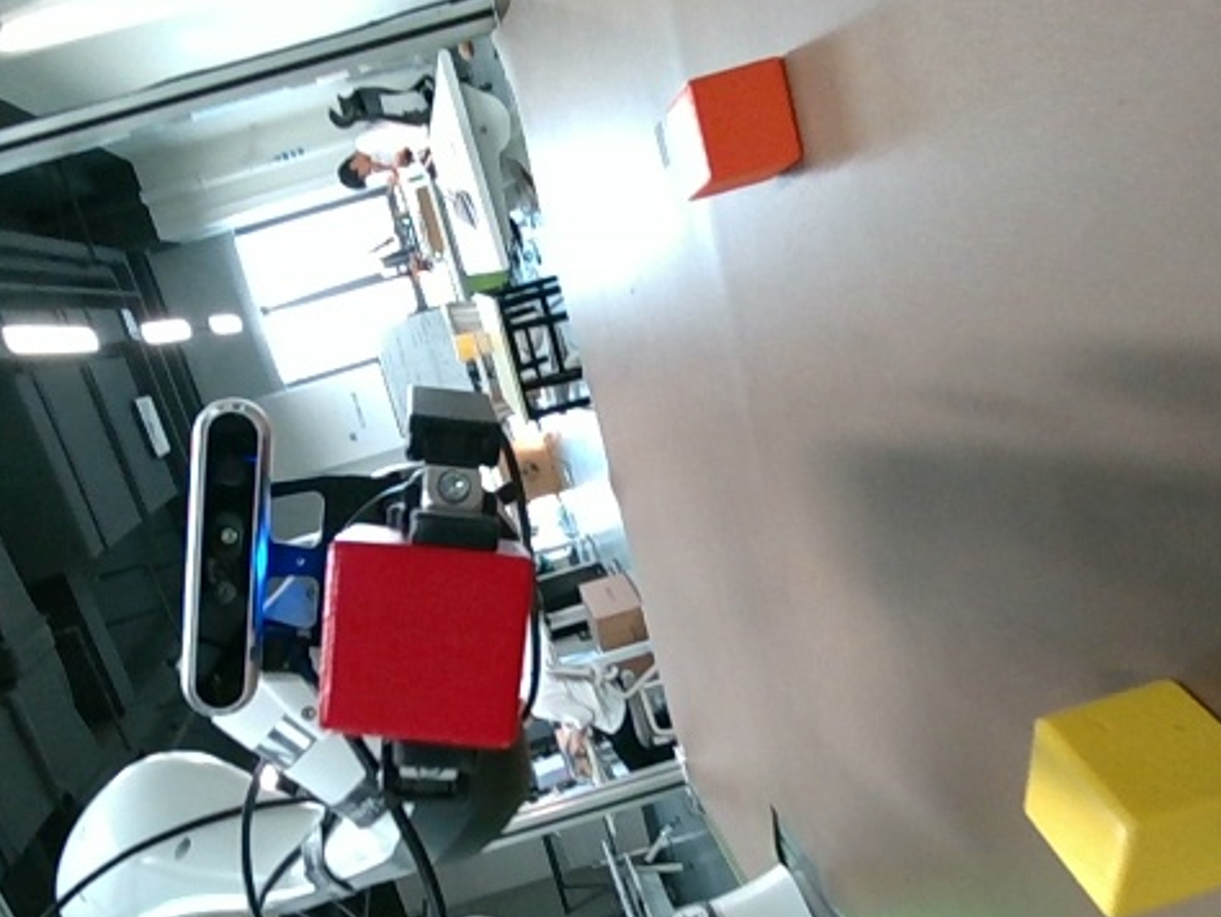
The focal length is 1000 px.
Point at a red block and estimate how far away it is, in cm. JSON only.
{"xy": [727, 127], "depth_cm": 47.0}
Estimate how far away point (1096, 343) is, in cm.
30.9
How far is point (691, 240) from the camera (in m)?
0.70
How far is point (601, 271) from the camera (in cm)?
102.9
